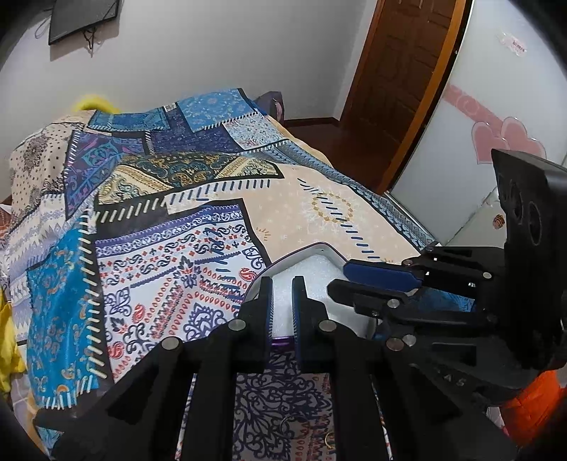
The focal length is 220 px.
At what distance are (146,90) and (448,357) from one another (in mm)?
1416

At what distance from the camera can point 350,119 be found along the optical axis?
184.2 centimetres

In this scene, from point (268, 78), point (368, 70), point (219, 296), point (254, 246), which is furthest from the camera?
point (368, 70)

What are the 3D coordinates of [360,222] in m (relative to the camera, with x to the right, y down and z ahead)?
(0.094, -0.007, 0.256)

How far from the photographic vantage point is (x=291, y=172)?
0.311 m

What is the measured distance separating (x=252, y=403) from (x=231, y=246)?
0.480 ft

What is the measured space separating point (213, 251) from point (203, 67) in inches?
51.33

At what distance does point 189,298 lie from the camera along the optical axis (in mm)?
163

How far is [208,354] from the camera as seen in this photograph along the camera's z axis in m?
0.061

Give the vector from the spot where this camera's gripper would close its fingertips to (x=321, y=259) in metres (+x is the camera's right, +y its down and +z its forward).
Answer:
(0.034, -0.007, 0.057)

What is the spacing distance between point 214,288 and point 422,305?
0.203 m

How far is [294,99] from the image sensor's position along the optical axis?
1573 millimetres

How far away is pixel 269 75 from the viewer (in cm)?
126.7

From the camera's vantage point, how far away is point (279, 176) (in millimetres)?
293

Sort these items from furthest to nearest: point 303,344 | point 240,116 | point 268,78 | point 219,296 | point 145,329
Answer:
1. point 268,78
2. point 240,116
3. point 219,296
4. point 145,329
5. point 303,344

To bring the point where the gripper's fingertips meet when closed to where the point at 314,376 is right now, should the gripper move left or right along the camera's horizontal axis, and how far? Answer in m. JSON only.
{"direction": "right", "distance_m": 0.024}

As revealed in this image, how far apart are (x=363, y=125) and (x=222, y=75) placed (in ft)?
4.259

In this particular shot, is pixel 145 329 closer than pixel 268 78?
Yes

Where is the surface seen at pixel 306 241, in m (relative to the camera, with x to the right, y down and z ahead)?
(0.023, 0.014, 0.229)

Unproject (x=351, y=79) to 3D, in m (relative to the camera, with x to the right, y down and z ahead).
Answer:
(0.632, -1.383, 1.616)

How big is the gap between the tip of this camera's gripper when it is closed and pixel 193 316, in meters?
0.085

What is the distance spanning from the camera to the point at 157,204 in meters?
0.199

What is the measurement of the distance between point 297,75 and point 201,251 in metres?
1.709

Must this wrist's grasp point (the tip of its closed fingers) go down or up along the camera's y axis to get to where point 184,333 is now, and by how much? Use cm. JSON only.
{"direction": "down", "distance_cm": 4.8}

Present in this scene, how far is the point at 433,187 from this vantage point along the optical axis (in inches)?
37.31

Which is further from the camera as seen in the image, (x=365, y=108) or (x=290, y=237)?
(x=365, y=108)
